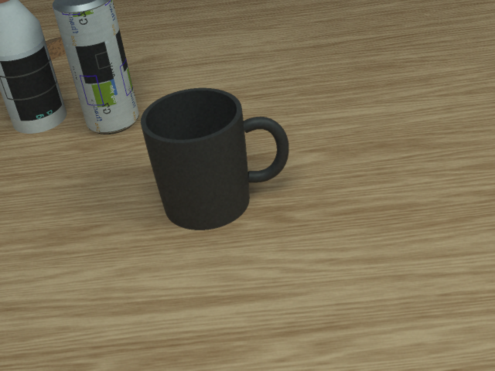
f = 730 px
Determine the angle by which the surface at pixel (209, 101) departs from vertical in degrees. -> 1°.
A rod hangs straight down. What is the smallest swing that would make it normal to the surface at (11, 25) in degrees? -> 63°.
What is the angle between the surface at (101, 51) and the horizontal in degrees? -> 90°.
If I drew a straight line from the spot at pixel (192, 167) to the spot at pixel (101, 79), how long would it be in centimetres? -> 18.1 centimeters.
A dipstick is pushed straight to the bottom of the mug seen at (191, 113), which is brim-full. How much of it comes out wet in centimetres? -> 8.4 centimeters.
